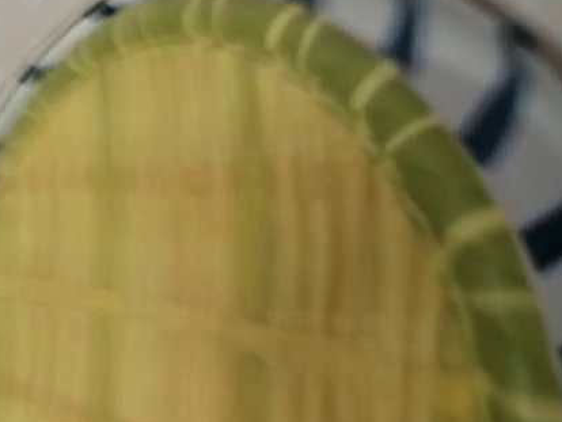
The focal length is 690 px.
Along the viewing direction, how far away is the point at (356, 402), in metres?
0.117 metres or so.

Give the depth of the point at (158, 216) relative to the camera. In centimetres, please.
The camera is 14.8 centimetres from the point at (158, 216).

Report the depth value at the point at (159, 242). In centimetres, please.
The depth is 14.8 centimetres.

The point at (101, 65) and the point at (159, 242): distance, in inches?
Just about 1.8 inches.

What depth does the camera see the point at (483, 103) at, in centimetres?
Looks like 11.8 centimetres.

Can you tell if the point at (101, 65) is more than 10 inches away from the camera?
Nope

